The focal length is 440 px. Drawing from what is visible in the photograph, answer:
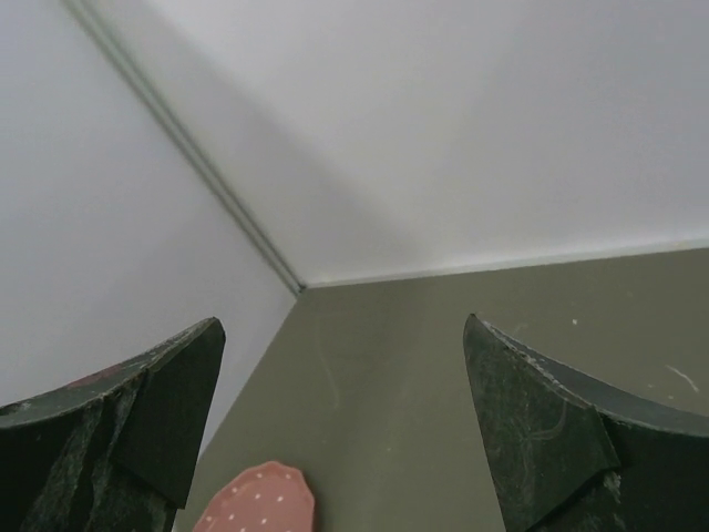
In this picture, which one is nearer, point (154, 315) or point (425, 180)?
point (425, 180)

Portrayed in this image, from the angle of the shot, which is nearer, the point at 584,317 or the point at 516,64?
the point at 516,64

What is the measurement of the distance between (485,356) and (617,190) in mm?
568

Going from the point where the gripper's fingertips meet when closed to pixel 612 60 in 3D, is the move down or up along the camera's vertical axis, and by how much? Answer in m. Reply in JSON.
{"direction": "up", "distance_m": 0.255}

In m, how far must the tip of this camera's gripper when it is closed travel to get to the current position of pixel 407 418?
0.47

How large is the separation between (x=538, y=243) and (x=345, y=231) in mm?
349

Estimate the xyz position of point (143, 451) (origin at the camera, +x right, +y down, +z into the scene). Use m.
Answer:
(-0.045, 0.039, 0.091)

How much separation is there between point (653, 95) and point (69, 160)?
2.610 ft

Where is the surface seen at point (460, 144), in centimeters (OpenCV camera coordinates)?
(15.3, -18.0, 62.5)

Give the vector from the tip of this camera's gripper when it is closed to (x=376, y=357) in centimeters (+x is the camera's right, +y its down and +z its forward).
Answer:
(3.9, 12.1, 54.8)

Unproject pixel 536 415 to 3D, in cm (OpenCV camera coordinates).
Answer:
(3.9, 3.1, 9.2)

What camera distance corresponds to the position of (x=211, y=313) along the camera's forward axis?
32.71 inches

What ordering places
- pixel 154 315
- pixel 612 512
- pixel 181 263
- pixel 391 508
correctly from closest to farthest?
pixel 612 512 → pixel 391 508 → pixel 154 315 → pixel 181 263

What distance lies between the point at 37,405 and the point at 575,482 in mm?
97

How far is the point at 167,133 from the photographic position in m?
0.79

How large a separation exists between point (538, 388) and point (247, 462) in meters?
0.66

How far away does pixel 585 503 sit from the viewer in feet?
0.24

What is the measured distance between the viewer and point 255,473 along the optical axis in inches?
24.14

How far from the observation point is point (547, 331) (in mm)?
575

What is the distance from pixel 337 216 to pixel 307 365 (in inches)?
10.97

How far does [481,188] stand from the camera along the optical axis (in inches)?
26.00

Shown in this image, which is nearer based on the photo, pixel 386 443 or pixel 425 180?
pixel 386 443

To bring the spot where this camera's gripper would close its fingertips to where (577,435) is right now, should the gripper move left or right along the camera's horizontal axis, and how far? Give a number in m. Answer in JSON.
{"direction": "right", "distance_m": 0.043}

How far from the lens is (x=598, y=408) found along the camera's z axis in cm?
7.6

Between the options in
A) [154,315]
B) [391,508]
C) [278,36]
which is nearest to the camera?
[391,508]

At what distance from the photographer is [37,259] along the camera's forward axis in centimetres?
61.1

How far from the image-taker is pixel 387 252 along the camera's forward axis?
0.83 m
